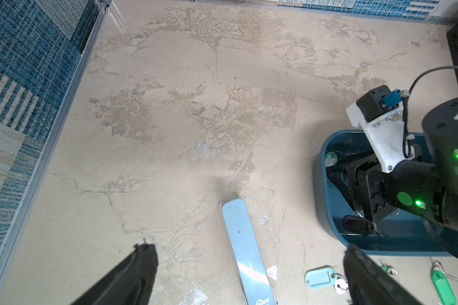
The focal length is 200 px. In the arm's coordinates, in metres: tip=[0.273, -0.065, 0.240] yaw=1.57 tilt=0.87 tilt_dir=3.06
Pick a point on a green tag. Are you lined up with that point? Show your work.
Green tag: pixel (439, 278)
Going straight down, the gripper lands at: (238, 240)
Gap right in the picture ≈ 0.315 m
Gap up in the picture ≈ -0.055 m
Picture right, in the arm's axes = (cos(yaw), sin(yaw)) = (cos(1.57), sin(1.57)) = (0.001, 1.000)
Picture up, in the arm's axes = (-sin(yaw), cos(yaw)) = (-1.000, 0.001)
Move = gap right × picture right + gap up × picture up = 0.315 × (0.001, 1.000) + (-0.055) × (-1.000, 0.001) = (0.055, 0.315) m
Goal = tip + move = (0.273, -0.065) + (0.055, 0.315) = (0.328, 0.250) m
Length of the move = √(0.055² + 0.315²) = 0.320 m
Lined up (within 0.02 m)? 0.320 ≥ 0.02, so no
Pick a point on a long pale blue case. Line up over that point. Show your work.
Long pale blue case: pixel (261, 303)
Going straight down, the gripper lands at: (238, 240)
Gap right in the picture ≈ 0.029 m
Gap up in the picture ≈ -0.065 m
Picture right, in the arm's axes = (cos(yaw), sin(yaw)) = (cos(1.57), sin(1.57)) = (0.001, 1.000)
Picture up, in the arm's axes = (-sin(yaw), cos(yaw)) = (-1.000, 0.001)
Move = gap right × picture right + gap up × picture up = 0.029 × (0.001, 1.000) + (-0.065) × (-1.000, 0.001) = (0.065, 0.029) m
Goal = tip + move = (0.273, -0.065) + (0.065, 0.029) = (0.338, -0.036) m
Length of the move = √(0.065² + 0.029²) = 0.071 m
Already lined up (within 0.02 m)? 0.071 ≥ 0.02, so no
